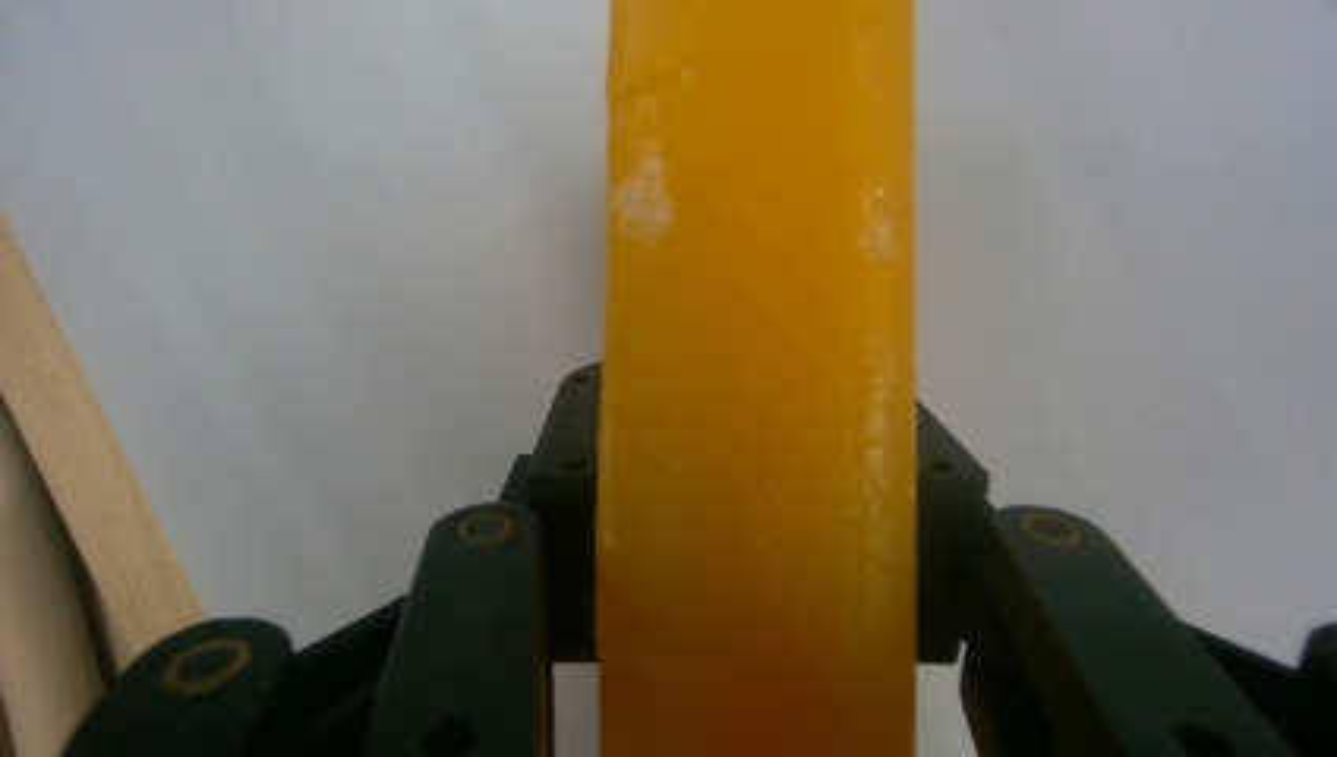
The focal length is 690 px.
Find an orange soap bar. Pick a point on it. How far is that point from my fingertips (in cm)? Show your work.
Where the fingertips would meet: pixel (721, 418), depth ≈ 11.2 cm
Orange soap bar: pixel (758, 354), depth ≈ 6.8 cm
Forward = object depth - fingertip depth = 6.8 - 11.2 = -4.4 cm
Right of the fingertips ≈ 0.0 cm
Down from the fingertips ≈ -0.9 cm
Distance = √(forward² + right² + down²) = √((-4.4)² + 0.0² + (-0.9)²) = 4.5 cm
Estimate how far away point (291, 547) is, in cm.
12.9
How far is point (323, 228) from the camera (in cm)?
13.1
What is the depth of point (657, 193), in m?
0.069
